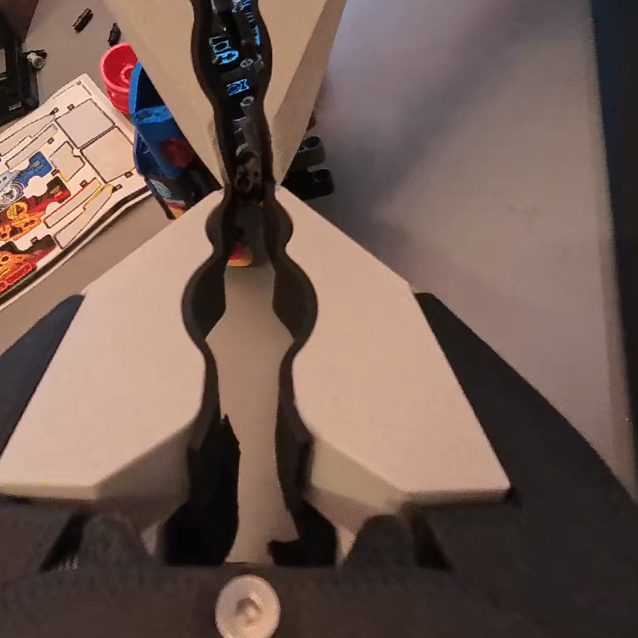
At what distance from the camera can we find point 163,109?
0.15m

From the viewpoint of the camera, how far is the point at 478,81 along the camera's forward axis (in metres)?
0.24

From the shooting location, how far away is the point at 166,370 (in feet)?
0.26

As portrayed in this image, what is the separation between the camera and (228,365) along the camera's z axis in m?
0.20

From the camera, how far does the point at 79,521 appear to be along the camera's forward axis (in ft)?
0.20

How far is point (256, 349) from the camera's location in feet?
0.67

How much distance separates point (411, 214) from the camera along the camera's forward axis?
21.7cm

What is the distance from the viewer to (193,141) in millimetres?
137
